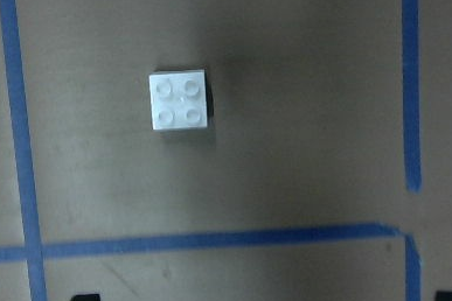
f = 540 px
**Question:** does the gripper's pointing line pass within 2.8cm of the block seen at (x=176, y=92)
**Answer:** no

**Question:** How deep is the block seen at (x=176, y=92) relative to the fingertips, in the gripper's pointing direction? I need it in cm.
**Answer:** It's 16cm.

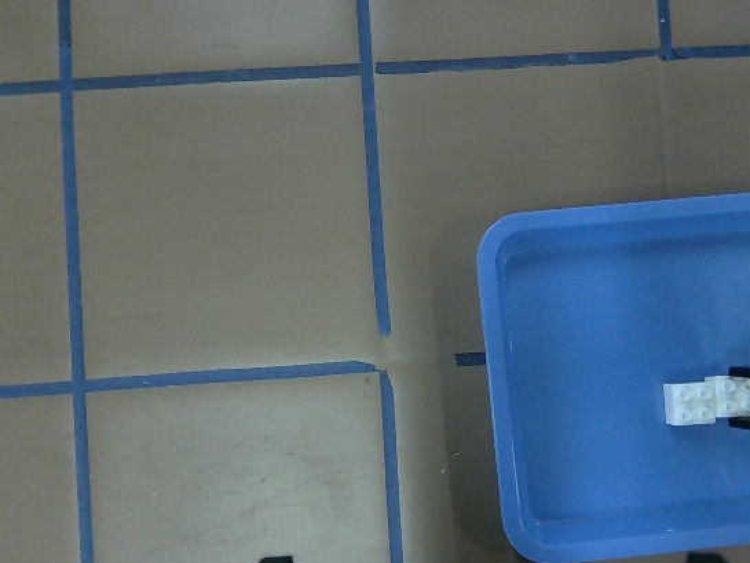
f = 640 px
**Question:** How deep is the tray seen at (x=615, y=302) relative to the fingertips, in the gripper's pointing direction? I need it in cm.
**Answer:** It's 36cm.

